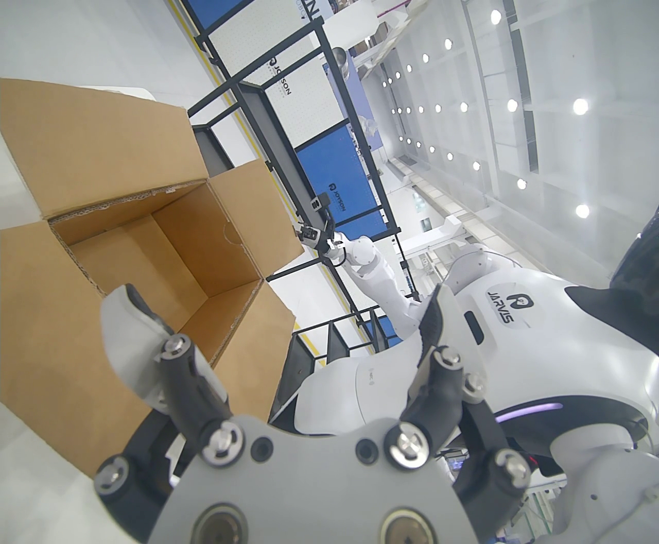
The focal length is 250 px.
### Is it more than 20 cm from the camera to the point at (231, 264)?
Yes.

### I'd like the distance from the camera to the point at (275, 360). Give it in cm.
44.6

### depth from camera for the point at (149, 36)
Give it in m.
1.671

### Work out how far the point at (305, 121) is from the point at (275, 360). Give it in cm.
296.6

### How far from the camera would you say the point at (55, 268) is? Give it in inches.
7.5

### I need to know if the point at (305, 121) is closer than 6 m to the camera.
Yes.

